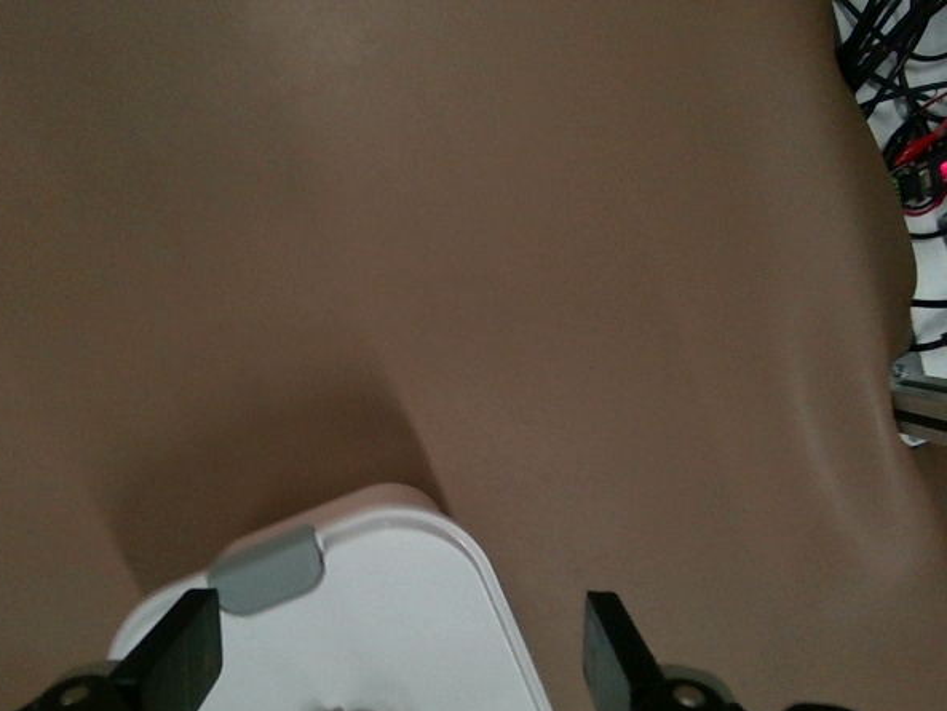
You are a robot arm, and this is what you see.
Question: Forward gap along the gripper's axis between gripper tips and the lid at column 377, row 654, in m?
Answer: ~0.189 meters

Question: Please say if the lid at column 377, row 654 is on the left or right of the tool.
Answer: left

